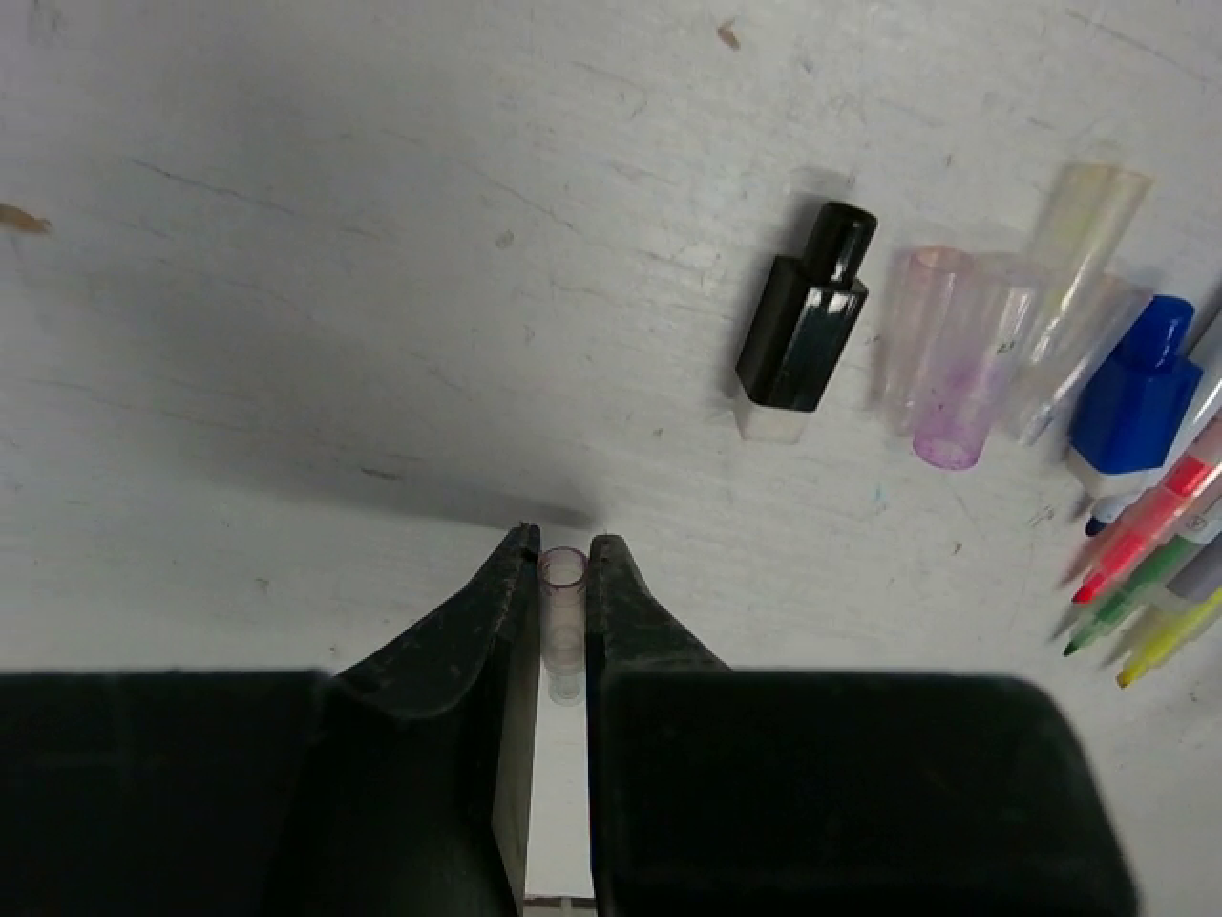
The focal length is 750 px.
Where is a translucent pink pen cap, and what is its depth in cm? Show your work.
Position in the image: (986, 325)
Endpoints: (933, 462), (1013, 256)
Span in pixels = √((1013 - 933)² + (462 - 256)²) = 221 px
True span ≈ 3.9 cm
Distance = focal length × true span / span in pixels = 750 × 3.9 / 221 = 13.2 cm
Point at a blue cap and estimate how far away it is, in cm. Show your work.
Position in the image: (1135, 402)
Endpoints: (1102, 473), (1180, 299)
Span in pixels = √((1180 - 1102)² + (473 - 299)²) = 191 px
True span ≈ 3.4 cm
Distance = focal length × true span / span in pixels = 750 × 3.4 / 191 = 13.4 cm
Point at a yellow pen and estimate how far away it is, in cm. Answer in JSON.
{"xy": [1180, 629], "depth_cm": 18.8}
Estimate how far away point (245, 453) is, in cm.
13.9
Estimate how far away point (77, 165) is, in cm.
10.6
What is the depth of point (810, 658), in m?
0.193
